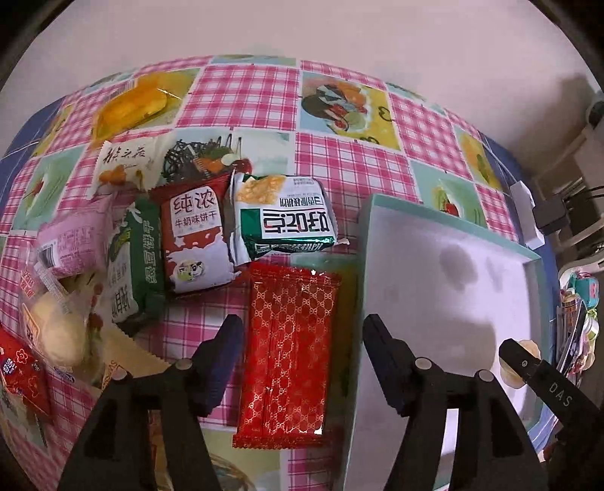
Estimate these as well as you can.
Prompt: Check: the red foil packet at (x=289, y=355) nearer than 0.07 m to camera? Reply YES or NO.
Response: NO

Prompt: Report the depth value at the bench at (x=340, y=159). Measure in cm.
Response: 20.1

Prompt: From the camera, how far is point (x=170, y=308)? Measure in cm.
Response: 13.6

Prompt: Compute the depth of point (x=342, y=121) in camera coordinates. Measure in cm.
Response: 22.0

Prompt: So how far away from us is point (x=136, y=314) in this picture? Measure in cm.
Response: 10.3

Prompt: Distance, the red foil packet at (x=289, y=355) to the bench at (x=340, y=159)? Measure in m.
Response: 0.173

